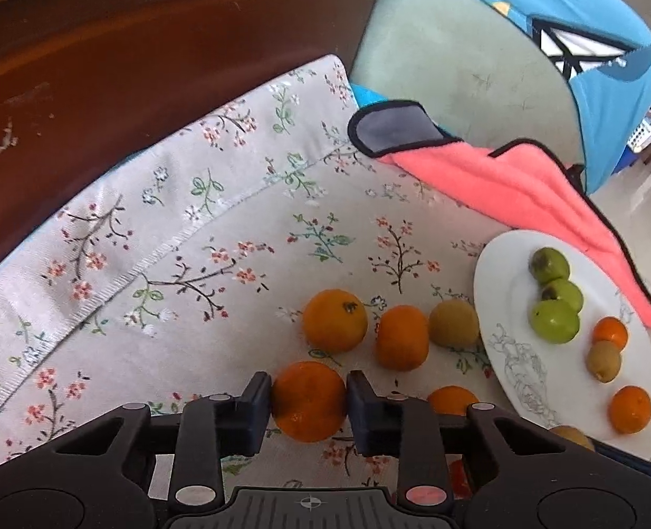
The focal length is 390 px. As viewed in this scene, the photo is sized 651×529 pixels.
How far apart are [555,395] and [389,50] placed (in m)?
0.383

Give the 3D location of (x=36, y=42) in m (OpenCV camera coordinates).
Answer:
(-0.120, -0.096, 0.113)

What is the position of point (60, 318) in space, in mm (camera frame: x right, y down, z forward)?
(-126, 24, 156)

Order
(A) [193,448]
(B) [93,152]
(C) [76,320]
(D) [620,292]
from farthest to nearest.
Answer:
(D) [620,292], (B) [93,152], (C) [76,320], (A) [193,448]

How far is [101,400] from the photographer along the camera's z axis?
5.87 inches

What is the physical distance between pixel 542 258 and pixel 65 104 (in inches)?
12.34

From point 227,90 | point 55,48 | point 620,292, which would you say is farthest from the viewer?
point 620,292

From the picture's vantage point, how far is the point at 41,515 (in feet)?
0.141

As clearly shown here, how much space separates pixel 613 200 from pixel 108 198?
1.720m

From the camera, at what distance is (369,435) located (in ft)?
0.312

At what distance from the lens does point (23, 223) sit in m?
0.162

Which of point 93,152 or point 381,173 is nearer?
point 93,152

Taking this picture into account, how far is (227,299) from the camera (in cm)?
19.8

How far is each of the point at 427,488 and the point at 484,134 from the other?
16.28 inches

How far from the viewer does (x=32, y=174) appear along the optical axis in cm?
15.3

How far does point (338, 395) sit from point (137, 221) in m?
0.147

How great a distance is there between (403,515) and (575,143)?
0.415 m

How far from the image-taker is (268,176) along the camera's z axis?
0.268m

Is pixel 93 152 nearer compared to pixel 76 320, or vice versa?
pixel 76 320

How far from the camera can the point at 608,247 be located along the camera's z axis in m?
0.312

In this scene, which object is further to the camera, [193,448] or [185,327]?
[185,327]

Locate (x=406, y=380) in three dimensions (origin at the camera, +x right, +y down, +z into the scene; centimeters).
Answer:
(4.2, 5.9, 19.5)

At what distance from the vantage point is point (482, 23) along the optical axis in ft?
1.069
